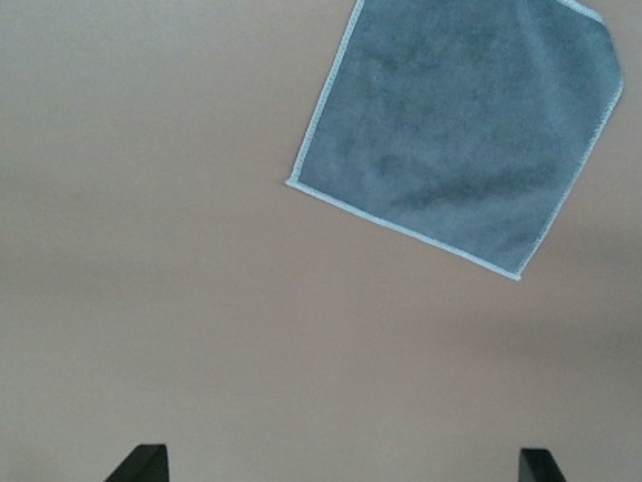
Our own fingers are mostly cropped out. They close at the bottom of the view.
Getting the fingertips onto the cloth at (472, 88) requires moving 3.4 inches right, 6.0 inches up and 14.5 inches forward.
